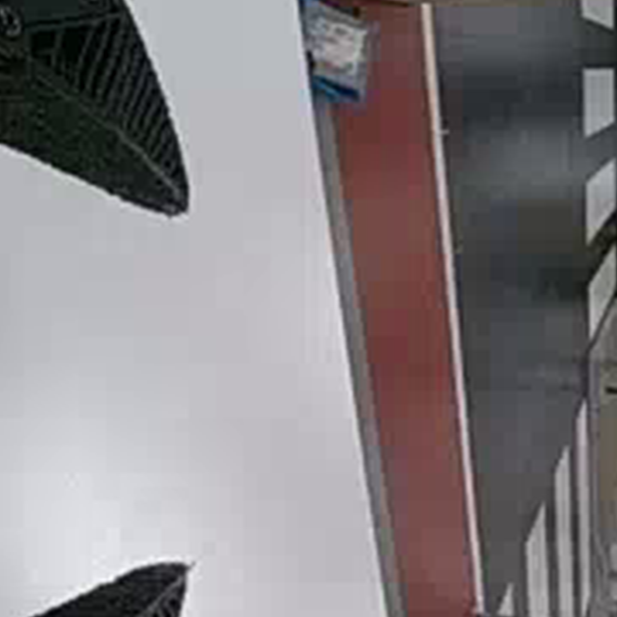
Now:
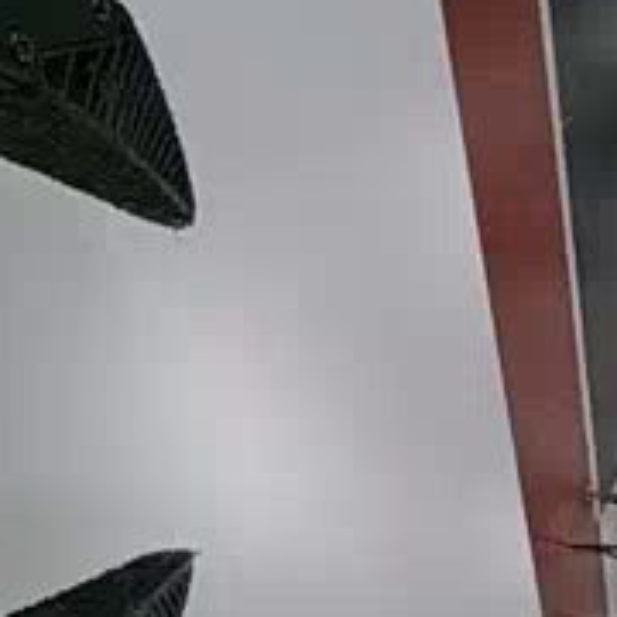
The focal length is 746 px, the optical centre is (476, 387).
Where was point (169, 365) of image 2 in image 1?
[19, 495]
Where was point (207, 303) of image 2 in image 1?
[65, 434]
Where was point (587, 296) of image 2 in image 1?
[475, 417]
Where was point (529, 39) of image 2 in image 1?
[423, 176]
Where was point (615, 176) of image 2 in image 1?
[503, 303]
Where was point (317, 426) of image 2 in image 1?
[173, 556]
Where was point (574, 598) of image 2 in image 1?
out of view
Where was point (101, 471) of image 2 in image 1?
out of view
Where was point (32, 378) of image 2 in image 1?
out of view
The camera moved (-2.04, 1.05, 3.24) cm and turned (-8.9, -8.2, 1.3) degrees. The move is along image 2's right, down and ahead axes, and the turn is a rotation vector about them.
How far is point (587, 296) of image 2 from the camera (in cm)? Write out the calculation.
Same point in image 1: (475, 417)
Lens distortion: small
Without the rotation = (475, 417) rotated by (8.9, 8.2, -1.3) degrees = (582, 299)
Disparity in x = 582 - 587 = -5 px, too small to triangulate
Estimated depth: about 366.2 cm
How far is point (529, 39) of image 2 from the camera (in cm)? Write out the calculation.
Same point in image 1: (423, 176)
Lens distortion: small
Without the rotation = (423, 176) rotated by (8.9, 8.2, -1.3) degrees = (524, 44)
Disparity in x = 524 - 529 = -5 px, too small to triangulate
Estimated depth: about 275.1 cm
